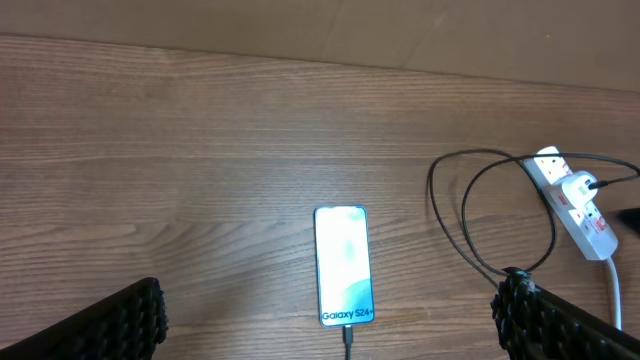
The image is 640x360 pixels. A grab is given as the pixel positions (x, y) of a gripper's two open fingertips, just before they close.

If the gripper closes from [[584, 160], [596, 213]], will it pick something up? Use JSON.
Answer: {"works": true}

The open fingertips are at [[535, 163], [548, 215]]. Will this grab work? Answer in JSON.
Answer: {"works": false, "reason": "slips"}

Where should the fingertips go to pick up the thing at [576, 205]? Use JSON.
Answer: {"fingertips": [[572, 165], [600, 206]]}

